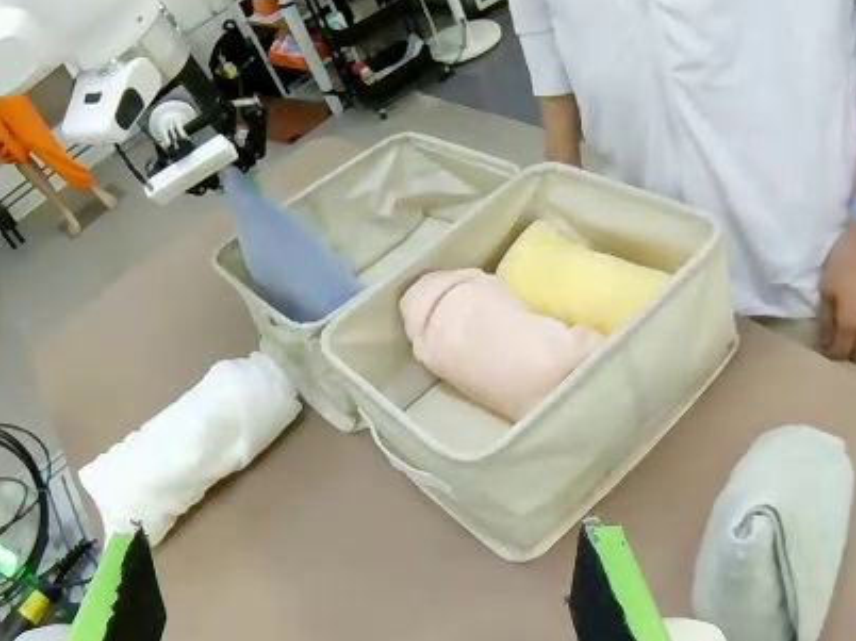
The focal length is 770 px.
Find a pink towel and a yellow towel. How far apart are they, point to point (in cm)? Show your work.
Pink towel: pixel (473, 333), depth ≈ 64.5 cm
Yellow towel: pixel (573, 284), depth ≈ 63.8 cm
Gap in the image plane ≈ 9.5 cm
Depth gap = 64.5 - 63.8 = 0.7 cm
Straight-line distance = sqrt(gap in the image plane^2 + depth gap^2) = sqrt(9.5^2 + 0.7^2) = 9.5 cm
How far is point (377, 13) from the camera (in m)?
3.07
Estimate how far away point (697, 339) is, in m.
0.56
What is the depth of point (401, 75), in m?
3.31
